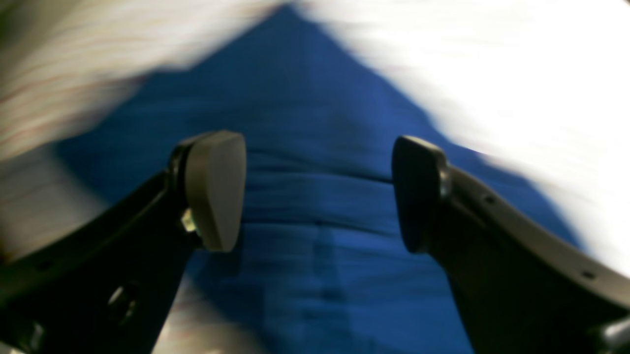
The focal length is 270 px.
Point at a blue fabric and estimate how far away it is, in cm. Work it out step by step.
Location: (322, 284)
Edges: (215, 302), (406, 98)
Apparent size = sqrt((406 - 215)**2 + (302 - 98)**2) = 279 px
True size ~ 27.2 cm
Depth = focal length * true size / apparent size = 270 * 27.2 / 279 = 26.3 cm
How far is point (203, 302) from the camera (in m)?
0.240
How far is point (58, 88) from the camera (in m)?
0.307
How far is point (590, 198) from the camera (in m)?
0.252
